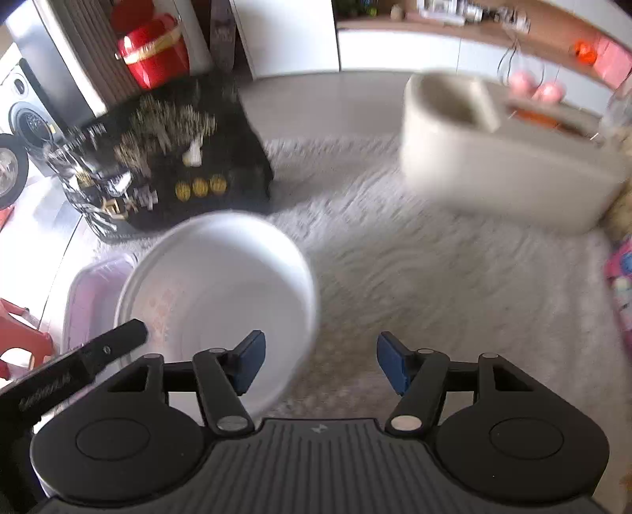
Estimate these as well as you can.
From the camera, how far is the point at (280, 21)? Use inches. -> 39in.
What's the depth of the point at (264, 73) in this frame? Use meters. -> 1.25m.
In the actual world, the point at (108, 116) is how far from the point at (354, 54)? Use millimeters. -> 1326mm.
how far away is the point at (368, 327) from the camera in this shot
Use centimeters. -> 23cm.
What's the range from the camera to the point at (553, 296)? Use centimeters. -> 21cm.
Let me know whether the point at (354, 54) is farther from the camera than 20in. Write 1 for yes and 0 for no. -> 1
